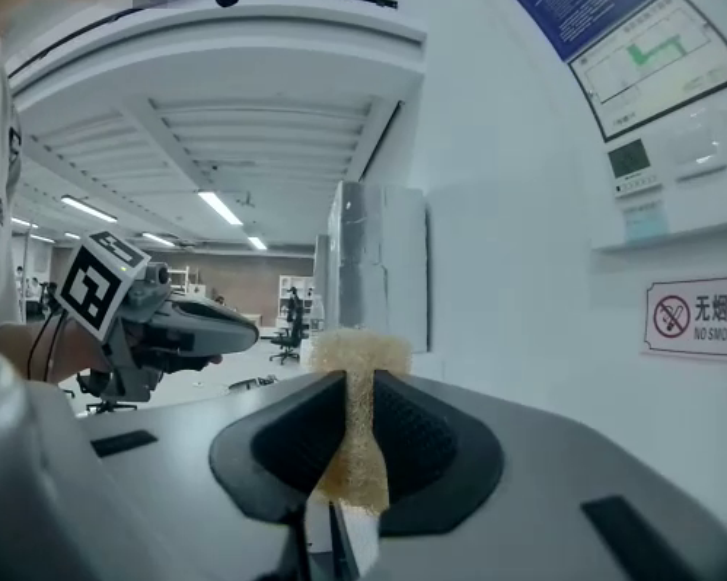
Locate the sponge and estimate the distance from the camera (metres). (356, 431), 0.111 meters
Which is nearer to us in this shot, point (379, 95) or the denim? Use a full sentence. I'd need a view that shows the denim, and this one doesn't.
